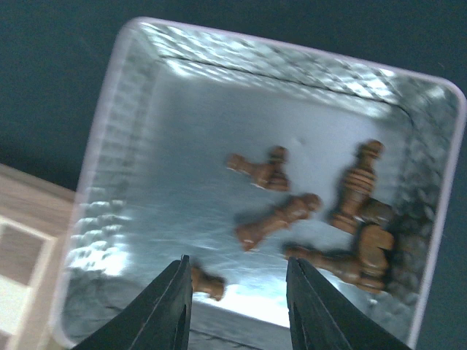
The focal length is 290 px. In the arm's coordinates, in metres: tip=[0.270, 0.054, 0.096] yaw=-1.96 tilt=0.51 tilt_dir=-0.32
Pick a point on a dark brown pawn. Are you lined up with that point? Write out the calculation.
Dark brown pawn: at (250, 233)
Spot straight below the gripper: (243, 238)
Offset right in the picture ≈ 0.004 m
Offset up in the picture ≈ 0.003 m
Picture right, in the arm's axes = (cos(yaw), sin(yaw)) = (cos(-1.96), sin(-1.96)) = (-0.379, -0.925)
Picture up, in the arm's axes = (-sin(yaw), cos(yaw)) = (0.925, -0.379)
Move = offset right × picture right + offset up × picture up = 0.004 × (-0.379, -0.925) + 0.003 × (0.925, -0.379) = (0.001, -0.005) m
Target = tip + move = (0.270, 0.054) + (0.001, -0.005) = (0.271, 0.049) m
Length of the move = √(0.001² + (-0.005)²) = 0.005 m
Lined up (within 0.02 m)? 0.005 < 0.02, so yes
